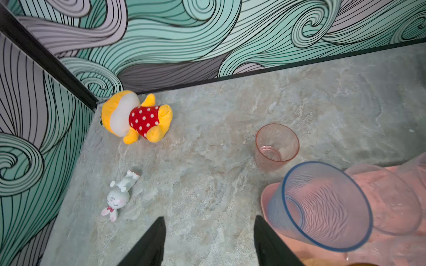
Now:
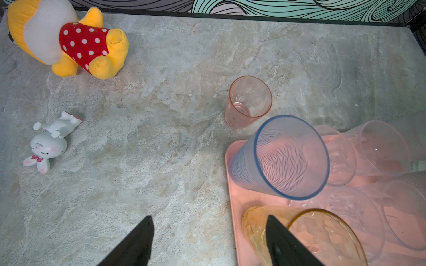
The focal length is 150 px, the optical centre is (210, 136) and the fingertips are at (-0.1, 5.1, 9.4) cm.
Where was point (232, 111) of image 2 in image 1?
[260, 157]
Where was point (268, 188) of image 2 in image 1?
[303, 237]
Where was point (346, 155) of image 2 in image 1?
[404, 195]
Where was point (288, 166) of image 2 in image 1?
[330, 210]
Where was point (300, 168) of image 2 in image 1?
[342, 213]
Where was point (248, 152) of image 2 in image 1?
[279, 199]
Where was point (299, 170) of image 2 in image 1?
[341, 215]
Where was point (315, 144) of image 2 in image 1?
[350, 187]
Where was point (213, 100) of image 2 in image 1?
[243, 147]
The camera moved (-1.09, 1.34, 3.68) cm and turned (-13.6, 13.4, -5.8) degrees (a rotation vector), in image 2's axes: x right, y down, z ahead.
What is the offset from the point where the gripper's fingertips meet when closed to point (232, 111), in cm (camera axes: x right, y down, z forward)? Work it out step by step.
In image 1: (260, 157)
Lens distortion: small, but non-square pixels can throw off triangulation
Depth: about 24.7 cm
Right of the camera: about 3.6 cm
Down from the camera: about -3.8 cm
From the fingertips = (right, down, depth) - fingertips = (3.6, -3.8, 24.7) - (-0.1, 5.1, 9.4) = (3.7, -8.9, 15.3) cm
Between the fingers? no
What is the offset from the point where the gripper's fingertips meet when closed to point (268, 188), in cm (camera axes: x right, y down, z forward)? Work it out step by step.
In image 1: (303, 237)
Lens distortion: small
Corrected for the turn = (303, 237) rotated by (13.6, -13.4, 5.8) degrees = (246, 190)
Disparity in x = 246 - 268 = -22 px
Pixels from centre = 246 - 210 = 36 px
Depth = (focal length * move right - pixels from centre * move ahead) / disparity = (150 * (-1.09) - 36 * 3.68) / (-22) = (-163.5 - 132.48) / (-22) = -295.98 / (-22) = 13.5 cm
Right of the camera: about 5.2 cm
Down from the camera: about 4.4 cm
From the fingertips = (right, down, depth) - fingertips = (5.2, 4.4, 13.5) - (-0.1, 5.1, 9.4) = (5.3, -0.7, 4.1) cm
Between the fingers? no
